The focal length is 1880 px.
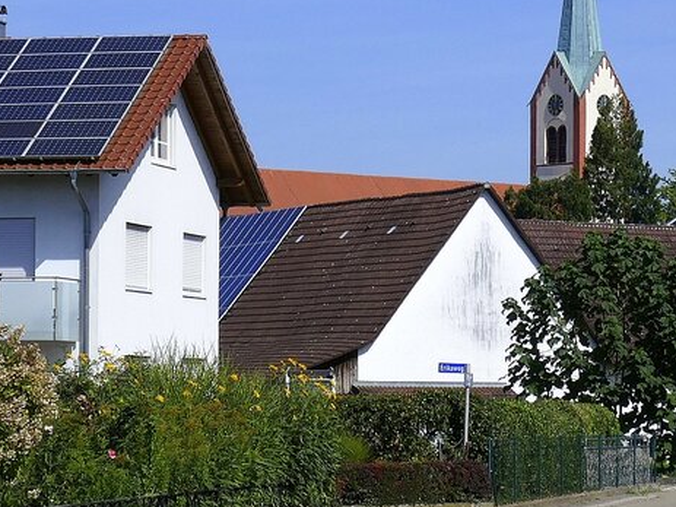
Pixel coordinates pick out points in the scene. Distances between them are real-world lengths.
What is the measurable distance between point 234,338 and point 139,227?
14239mm

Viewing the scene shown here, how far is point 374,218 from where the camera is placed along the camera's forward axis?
53.2m

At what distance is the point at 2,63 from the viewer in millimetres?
37893

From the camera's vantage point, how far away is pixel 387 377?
4735 centimetres

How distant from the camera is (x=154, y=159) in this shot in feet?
124

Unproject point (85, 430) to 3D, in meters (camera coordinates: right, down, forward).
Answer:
(-2.92, 2.04, 21.88)

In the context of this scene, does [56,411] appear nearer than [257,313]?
Yes

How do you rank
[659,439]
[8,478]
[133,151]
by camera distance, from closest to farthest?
[8,478], [133,151], [659,439]

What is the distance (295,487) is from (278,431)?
104 centimetres

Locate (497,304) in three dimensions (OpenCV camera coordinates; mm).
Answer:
(4329, 1390, 50940)

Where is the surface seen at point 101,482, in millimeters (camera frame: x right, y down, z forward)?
(-2666, 2586, 21381)

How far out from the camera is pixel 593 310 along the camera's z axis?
46.6 meters

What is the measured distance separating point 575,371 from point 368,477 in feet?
40.8

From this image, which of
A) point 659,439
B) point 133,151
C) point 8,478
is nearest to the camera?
point 8,478

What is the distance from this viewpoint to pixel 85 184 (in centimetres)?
3568

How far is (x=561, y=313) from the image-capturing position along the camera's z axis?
153ft

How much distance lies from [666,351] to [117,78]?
17013 mm

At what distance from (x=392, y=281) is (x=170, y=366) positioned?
24.2 m

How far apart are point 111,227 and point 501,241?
17.6 meters

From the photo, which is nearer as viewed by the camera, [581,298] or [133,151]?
[133,151]

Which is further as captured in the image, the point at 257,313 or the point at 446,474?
the point at 257,313

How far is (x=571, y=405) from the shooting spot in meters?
41.8

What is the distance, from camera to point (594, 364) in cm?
4619
